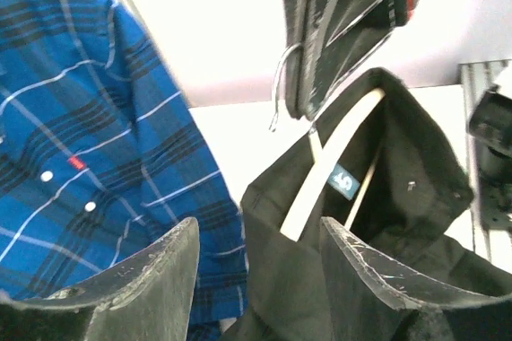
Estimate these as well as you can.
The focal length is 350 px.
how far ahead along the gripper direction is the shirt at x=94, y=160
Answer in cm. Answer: 25.7
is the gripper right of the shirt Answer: yes
